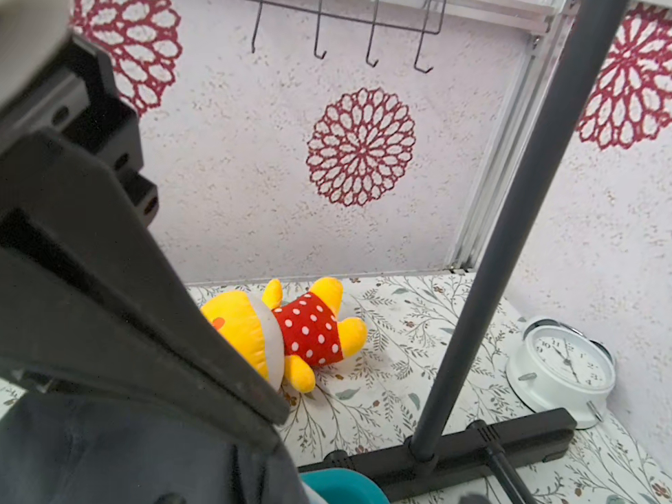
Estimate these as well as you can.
Straight-line distance, the surface at (137, 28) to the surface at (56, 254): 480 mm.
From the viewpoint, the surface at (137, 28) is farther than the surface at (114, 142) by approximately 365 mm.
The surface at (549, 453) lies at a distance from the surface at (180, 39) of about 581 mm.
The actual distance between the surface at (313, 117) and the surface at (327, 0) is close to 134 mm.
In this image, the depth of the surface at (56, 254) is roughly 103 mm.
The z-distance from the camera to the surface at (313, 117) is 619 mm.
The photo places the surface at (549, 453) at a depth of 489 mm.
